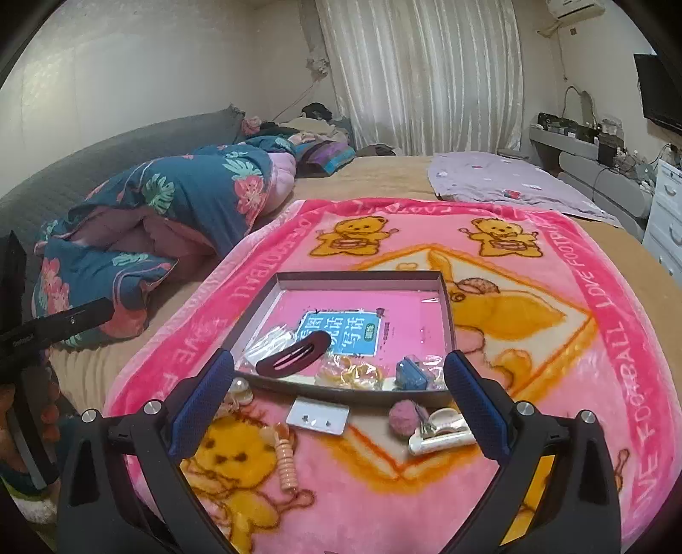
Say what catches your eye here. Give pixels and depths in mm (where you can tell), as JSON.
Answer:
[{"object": "small white earring card", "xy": [318, 416], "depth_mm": 257}, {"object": "pink bear-print fleece blanket", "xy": [568, 376]}]

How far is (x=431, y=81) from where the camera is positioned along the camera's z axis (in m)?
1.880

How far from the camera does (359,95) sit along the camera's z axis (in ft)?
7.183

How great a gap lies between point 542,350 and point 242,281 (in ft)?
1.867

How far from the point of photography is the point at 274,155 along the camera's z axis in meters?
1.035

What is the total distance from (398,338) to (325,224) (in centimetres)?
46.1

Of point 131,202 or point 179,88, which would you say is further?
point 179,88

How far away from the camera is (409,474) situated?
0.194 metres

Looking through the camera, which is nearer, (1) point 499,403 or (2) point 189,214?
(1) point 499,403

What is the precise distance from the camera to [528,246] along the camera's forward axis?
1.583 feet

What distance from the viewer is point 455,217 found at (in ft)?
2.088

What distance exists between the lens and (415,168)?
47.60 inches

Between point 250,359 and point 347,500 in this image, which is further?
point 250,359

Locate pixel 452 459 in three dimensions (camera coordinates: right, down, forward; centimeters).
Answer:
(11.3, 17.6, 19.5)

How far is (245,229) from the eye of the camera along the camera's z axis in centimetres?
64.1

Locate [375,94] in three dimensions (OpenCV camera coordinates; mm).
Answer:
(382, -1884, 2152)

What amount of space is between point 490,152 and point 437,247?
2.475 metres

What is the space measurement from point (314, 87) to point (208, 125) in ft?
4.515
